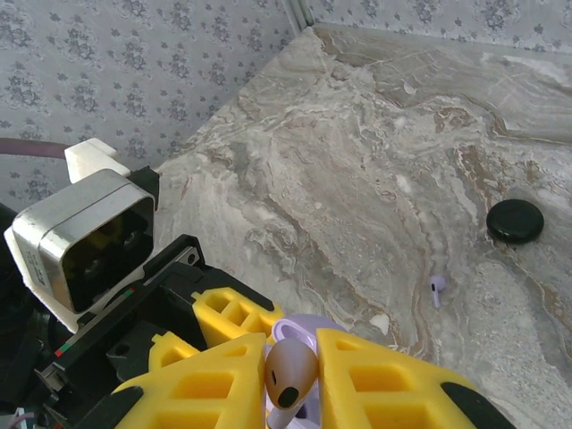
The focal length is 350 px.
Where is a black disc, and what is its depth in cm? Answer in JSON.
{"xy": [515, 221], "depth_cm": 34.3}
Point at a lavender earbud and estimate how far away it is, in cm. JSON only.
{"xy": [288, 374], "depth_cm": 8.1}
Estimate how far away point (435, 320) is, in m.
0.340
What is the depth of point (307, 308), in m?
0.400
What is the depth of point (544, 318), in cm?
30.5
